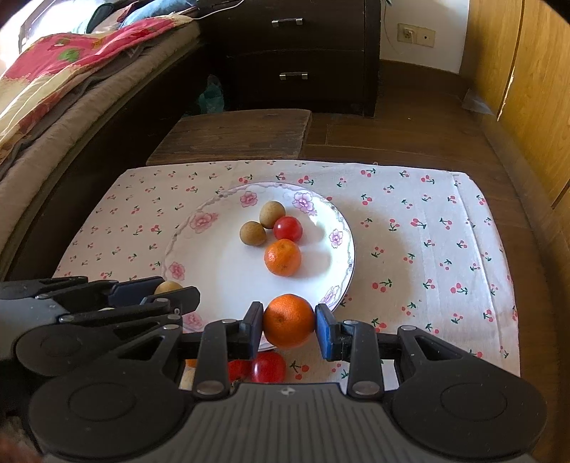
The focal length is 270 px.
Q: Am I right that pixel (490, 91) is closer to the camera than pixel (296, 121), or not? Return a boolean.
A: False
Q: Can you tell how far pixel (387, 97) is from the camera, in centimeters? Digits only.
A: 91.5
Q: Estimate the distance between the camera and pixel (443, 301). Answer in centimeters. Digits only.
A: 21.6
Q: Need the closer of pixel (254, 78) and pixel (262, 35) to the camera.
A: pixel (262, 35)
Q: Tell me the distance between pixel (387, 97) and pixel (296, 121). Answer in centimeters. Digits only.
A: 75.9
